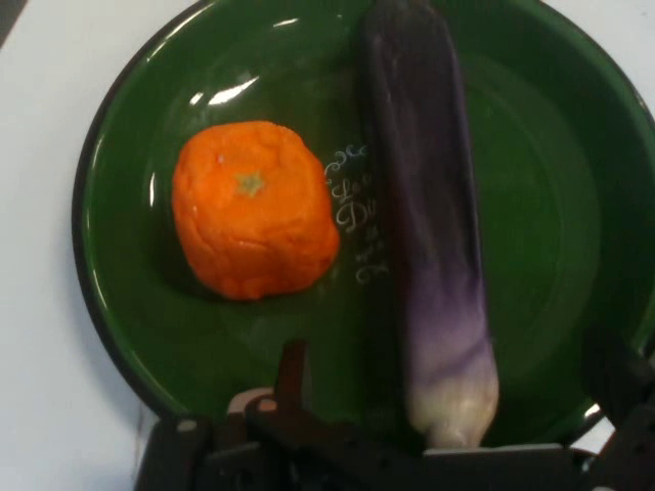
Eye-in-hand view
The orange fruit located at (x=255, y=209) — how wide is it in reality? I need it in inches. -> 2.2 inches
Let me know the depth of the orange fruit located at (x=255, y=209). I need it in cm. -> 20.4 centimeters
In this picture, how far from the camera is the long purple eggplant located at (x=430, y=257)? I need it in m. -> 0.214 meters
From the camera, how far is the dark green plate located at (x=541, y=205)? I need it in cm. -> 25.3 centimeters
